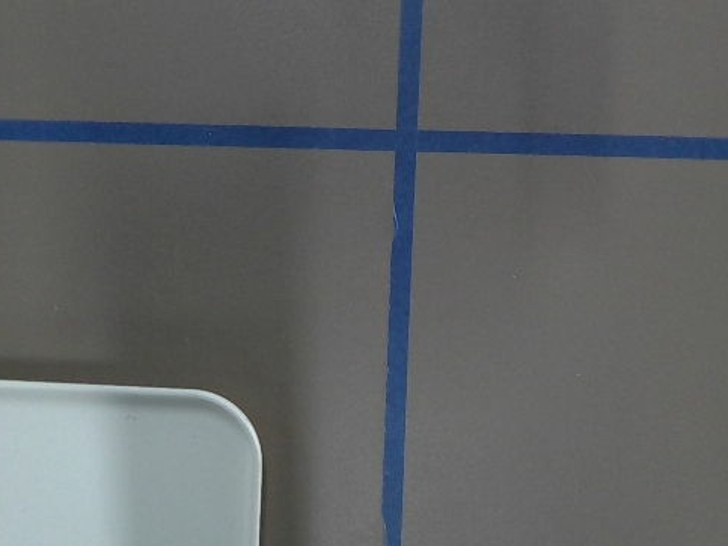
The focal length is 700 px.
Prompt: How far is the spot at (388, 38) from me, looking through this camera?
Response: About 329 mm.

Prompt: What's the depth of the spot at (106, 302) in this frame?
Response: The depth is 338 mm.

Prompt: Judging from the image, how far is the spot at (388, 38) from the spot at (383, 423)?
Response: My estimate is 183 mm.

Prompt: 500 mm: is the spot at (587, 136) farther than that from the camera? Yes or no?
Response: No

